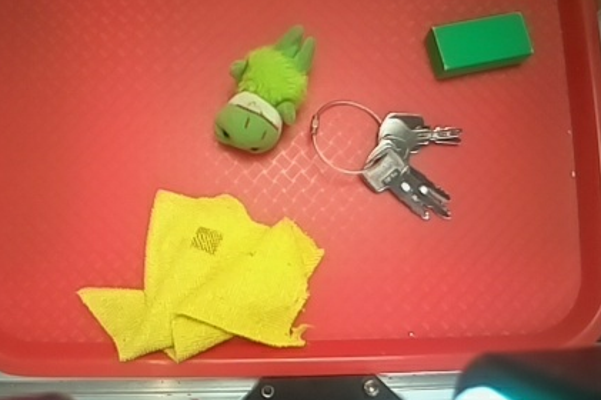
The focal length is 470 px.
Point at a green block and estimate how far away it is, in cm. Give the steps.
Pixel: (477, 43)
Opposite edges: (428, 54), (528, 35)
Size in the image = √((528 − 428)² + (54 − 35)²) = 102 px
Physical size ≈ 6.5 cm
Distance from the camera = focal length × physical size / size in the image = 470 × 6.5 / 102 = 30.0 cm
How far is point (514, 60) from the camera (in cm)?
29.1
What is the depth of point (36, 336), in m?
0.284
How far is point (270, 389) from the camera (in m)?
0.267
